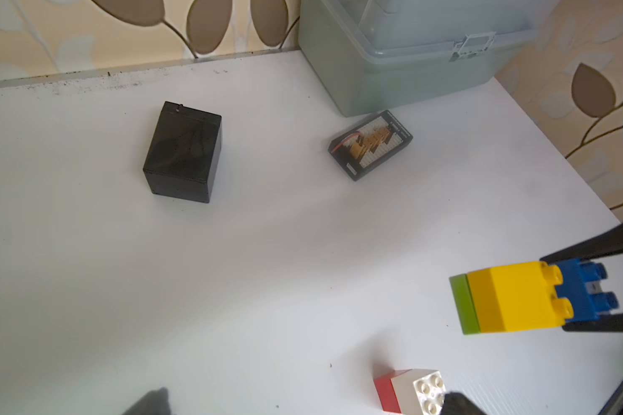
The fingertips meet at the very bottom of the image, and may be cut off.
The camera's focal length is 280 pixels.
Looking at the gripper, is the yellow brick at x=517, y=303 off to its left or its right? Pretty sure it's right.
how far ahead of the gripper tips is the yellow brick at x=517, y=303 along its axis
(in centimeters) Approx. 5.4 cm.
